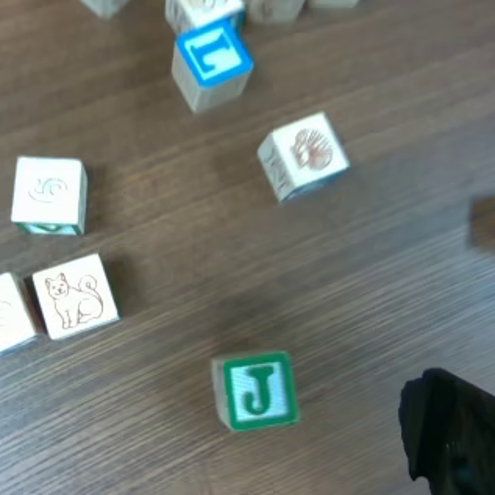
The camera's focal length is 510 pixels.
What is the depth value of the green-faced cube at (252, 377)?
217mm

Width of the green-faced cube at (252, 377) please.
34mm

